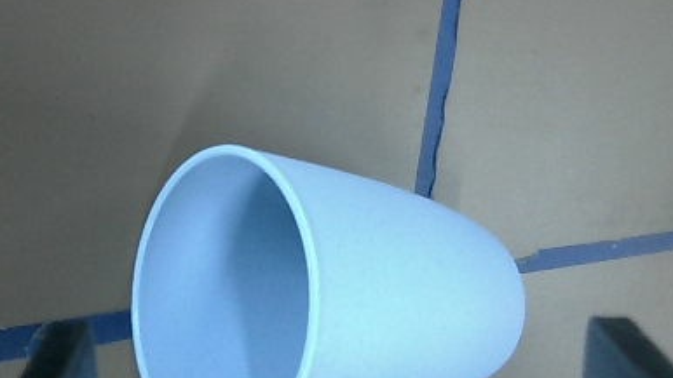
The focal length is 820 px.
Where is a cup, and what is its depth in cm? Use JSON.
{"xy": [318, 302], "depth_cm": 16.4}
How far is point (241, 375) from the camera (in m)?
0.22
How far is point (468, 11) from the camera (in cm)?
26.1
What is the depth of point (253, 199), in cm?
22.4
